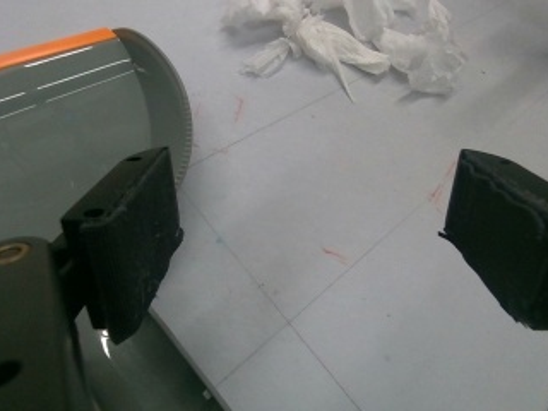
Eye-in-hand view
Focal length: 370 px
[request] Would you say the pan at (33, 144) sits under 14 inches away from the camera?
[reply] Yes.
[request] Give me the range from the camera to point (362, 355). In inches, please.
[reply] Roughly 6.4 inches.
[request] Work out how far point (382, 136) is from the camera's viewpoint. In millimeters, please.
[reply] Roughly 231 millimeters.
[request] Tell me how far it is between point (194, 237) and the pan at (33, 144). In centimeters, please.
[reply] Roughly 9.1 centimeters.
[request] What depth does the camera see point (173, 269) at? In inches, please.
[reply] Roughly 6.6 inches.
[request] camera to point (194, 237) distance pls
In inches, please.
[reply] Roughly 6.9 inches.
